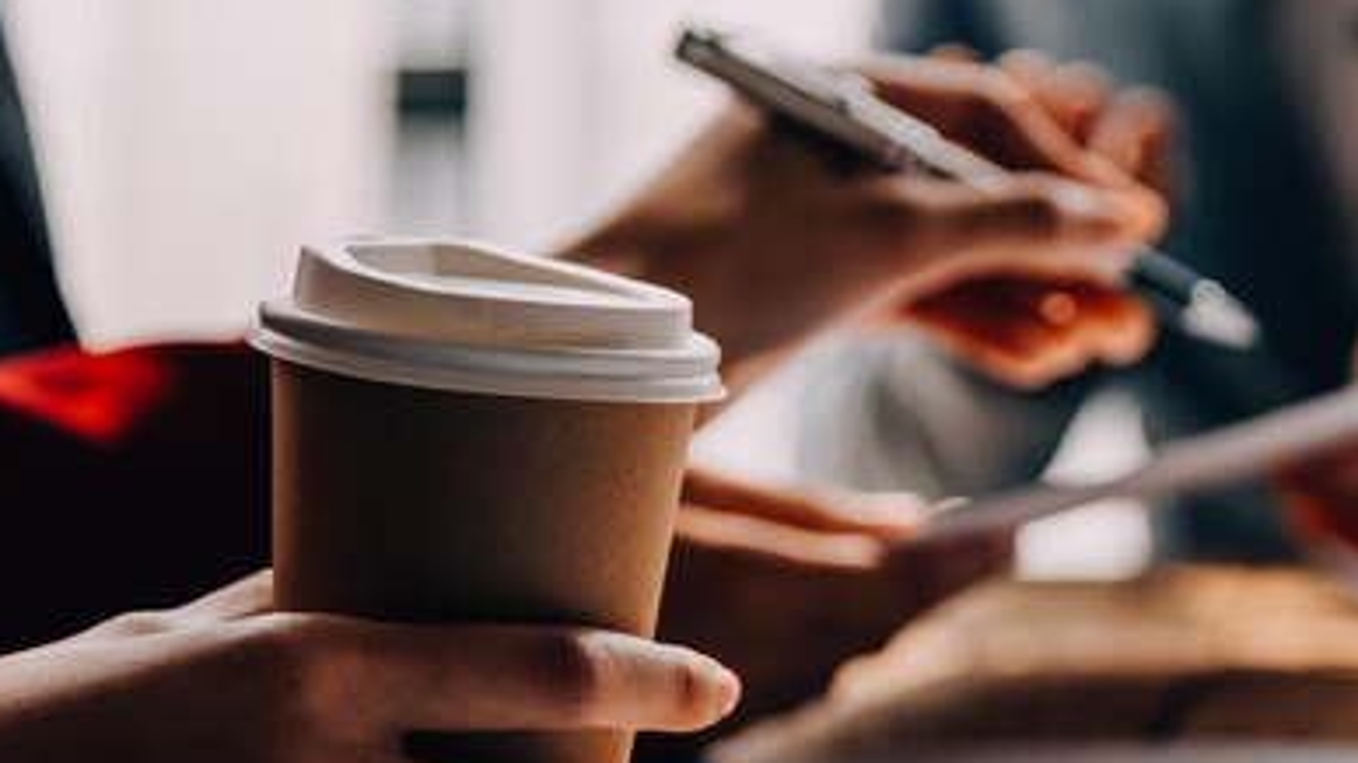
The straight-line distance between the paper coffee cup at column 484, row 456 and the white plastic cup lid at column 488, row 323 is 2.7 cm.
The photo places the white plastic cup lid at column 488, row 323 at a depth of 78.2 cm.
By my estimate, the paper coffee cup at column 484, row 456 is 79.4 cm from the camera.
Looking through the camera, point column 792, row 295 is about 107.1 cm away.
In the comparison between point column 750, row 260 and point column 453, row 687, the closer to the camera is point column 453, row 687.
Point column 131, row 421 sits 96.9 cm from the camera.
